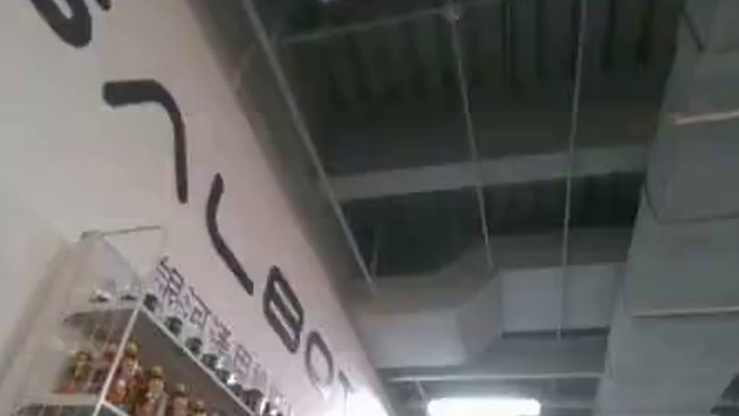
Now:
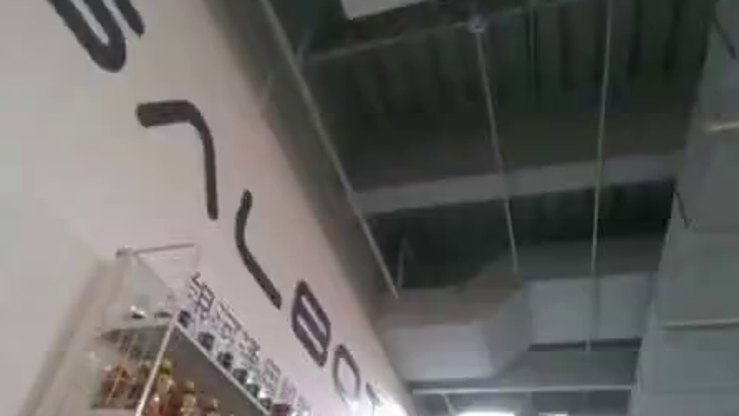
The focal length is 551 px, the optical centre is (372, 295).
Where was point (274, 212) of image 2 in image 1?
[246, 197]
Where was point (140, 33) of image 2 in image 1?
[106, 9]
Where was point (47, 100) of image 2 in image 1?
[6, 75]
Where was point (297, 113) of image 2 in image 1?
[271, 96]
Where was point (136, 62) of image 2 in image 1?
[102, 38]
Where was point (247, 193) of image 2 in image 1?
[218, 176]
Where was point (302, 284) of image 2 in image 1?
[275, 270]
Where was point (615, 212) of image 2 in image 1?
[586, 203]
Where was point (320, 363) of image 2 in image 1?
[292, 350]
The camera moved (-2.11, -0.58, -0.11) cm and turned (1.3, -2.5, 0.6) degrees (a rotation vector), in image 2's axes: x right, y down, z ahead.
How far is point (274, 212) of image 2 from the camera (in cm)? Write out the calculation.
Same point in image 1: (246, 197)
Lens distortion: small
Corrected for the turn = (246, 197) rotated by (-1.3, 2.5, -0.6) degrees = (271, 212)
Shift in x = 271 - 274 = -3 px, too small to triangulate
Estimated depth ~ 353.2 cm
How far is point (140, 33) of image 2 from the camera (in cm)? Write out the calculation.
Same point in image 1: (106, 9)
Lens distortion: small
Corrected for the turn = (106, 9) rotated by (-1.3, 2.5, -0.6) degrees = (135, 33)
Shift in x = 135 - 140 = -5 px, too small to triangulate
Estimated depth ~ 240.8 cm
